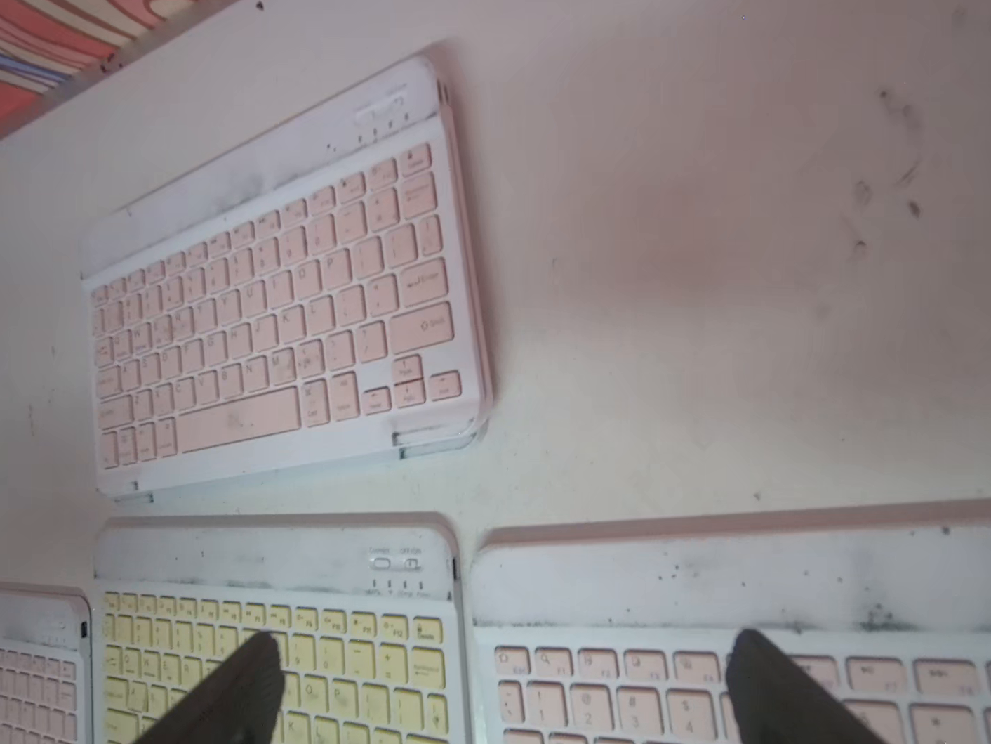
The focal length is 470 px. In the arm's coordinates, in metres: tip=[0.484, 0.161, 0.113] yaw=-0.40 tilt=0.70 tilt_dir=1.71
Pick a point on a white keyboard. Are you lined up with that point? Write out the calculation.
White keyboard: pixel (288, 340)
Going straight down, the gripper lands at: (601, 565)
Offset right in the image: about -0.143 m
Offset up in the image: about 0.087 m
Image right, in the arm's axes = (cos(yaw), sin(yaw)) = (cos(-0.40), sin(-0.40)) = (0.921, -0.389)
Image up, in the arm's axes = (-sin(yaw), cos(yaw)) = (0.389, 0.921)
Move = offset right * image right + offset up * image up = -0.143 * (0.921, -0.389) + 0.087 * (0.389, 0.921) = (-0.098, 0.136) m
New position = tip + move = (0.484, 0.161) + (-0.098, 0.136) = (0.386, 0.297) m
Distance to move = sqrt((-0.098)^2 + 0.136^2) = 0.168 m
Lined up (within 0.02 m)? 0.168 >= 0.02, so no
